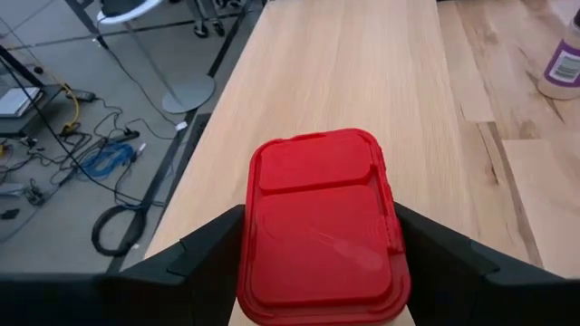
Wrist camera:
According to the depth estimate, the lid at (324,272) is 0.078 m from the camera.
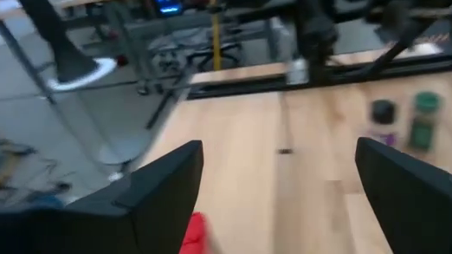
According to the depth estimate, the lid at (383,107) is 0.460 m from the camera.
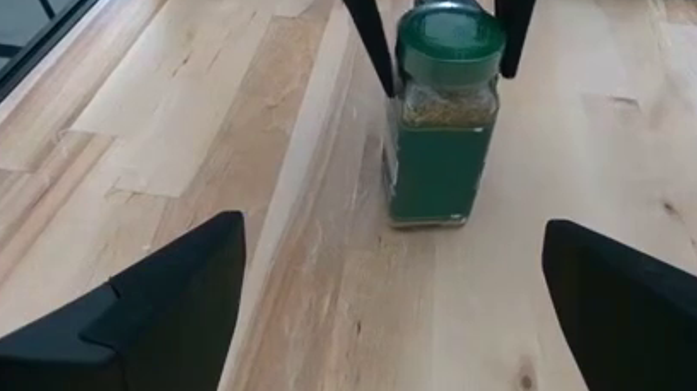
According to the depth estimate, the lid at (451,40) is 0.218 m from the camera.
